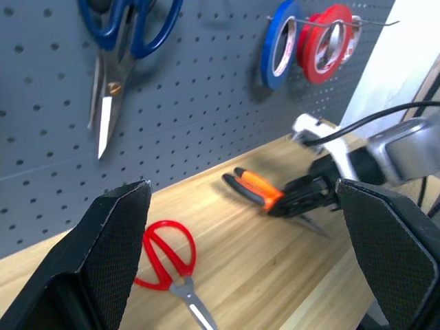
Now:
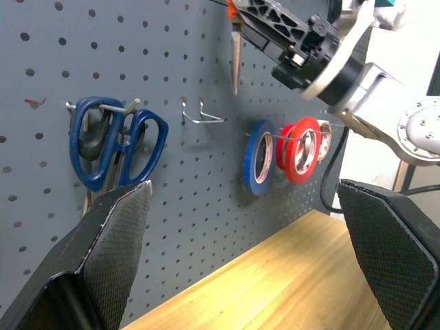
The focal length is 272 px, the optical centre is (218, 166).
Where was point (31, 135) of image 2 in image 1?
out of view
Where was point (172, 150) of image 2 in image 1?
[187, 22]
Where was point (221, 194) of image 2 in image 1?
[234, 84]
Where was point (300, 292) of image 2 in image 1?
hidden
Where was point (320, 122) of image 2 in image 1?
[352, 14]
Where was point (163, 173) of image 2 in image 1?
[176, 49]
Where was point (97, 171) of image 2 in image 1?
[108, 27]
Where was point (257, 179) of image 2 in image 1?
[274, 71]
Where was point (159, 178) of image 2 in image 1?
[172, 54]
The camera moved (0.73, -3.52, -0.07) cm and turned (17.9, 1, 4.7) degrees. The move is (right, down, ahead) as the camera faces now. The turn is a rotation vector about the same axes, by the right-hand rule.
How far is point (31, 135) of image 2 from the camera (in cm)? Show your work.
In image 1: out of view, so can't triangulate
Estimated depth: about 20.8 cm
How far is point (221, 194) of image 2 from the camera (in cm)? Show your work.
In image 1: (234, 84)
Lens distortion: small
With the camera's turn undone = (234, 84) rotated by (-17.9, -1, -4.7) degrees = (226, 170)
Disparity in y = 170 - 194 = -24 px
Pixels from centre = 170 - 166 = 4 px
Depth = (focal length * move down - pixels from centre * move ahead) / disparity = (272 * (-3.52) - 4 * (-0.07)) / (-24) = (-957.44 - (-0.28)) / (-24) = -957.16 / (-24) = 39.9 cm
